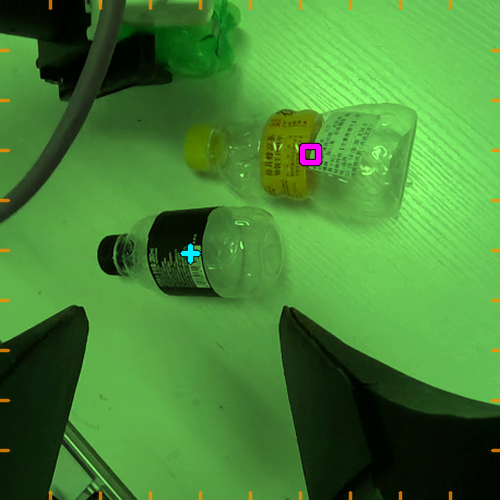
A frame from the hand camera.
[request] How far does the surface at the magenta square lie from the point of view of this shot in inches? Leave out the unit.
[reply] 9.9
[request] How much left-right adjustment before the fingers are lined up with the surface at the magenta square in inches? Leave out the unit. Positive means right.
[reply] 2.7
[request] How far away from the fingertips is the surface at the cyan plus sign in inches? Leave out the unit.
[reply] 4.7
